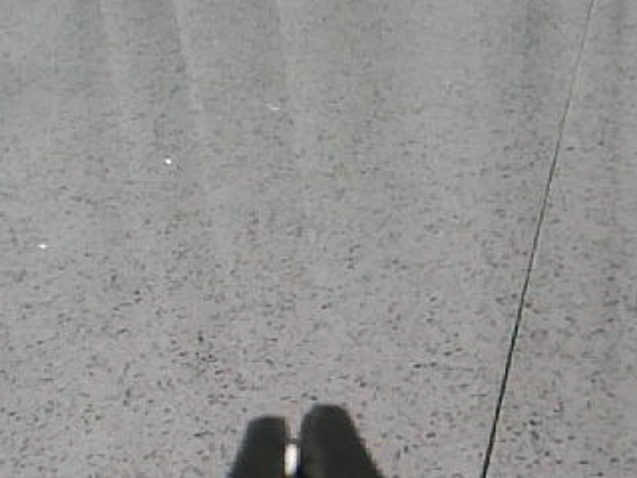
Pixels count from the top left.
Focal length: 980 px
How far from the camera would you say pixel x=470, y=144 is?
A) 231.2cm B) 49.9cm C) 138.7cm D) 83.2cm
B
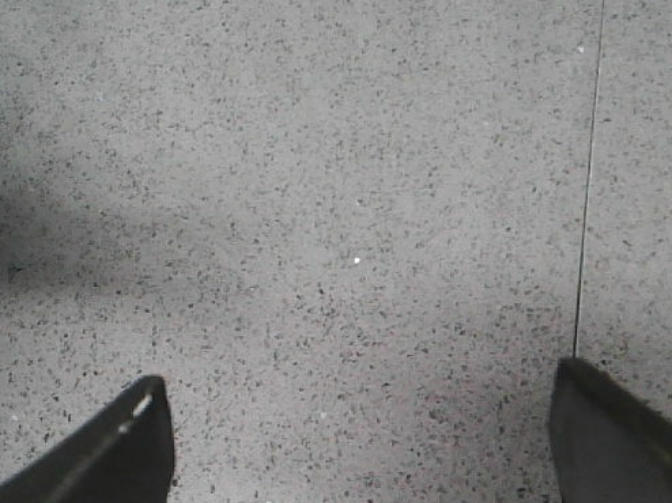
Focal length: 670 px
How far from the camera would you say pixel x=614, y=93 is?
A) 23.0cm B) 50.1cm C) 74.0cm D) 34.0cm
D
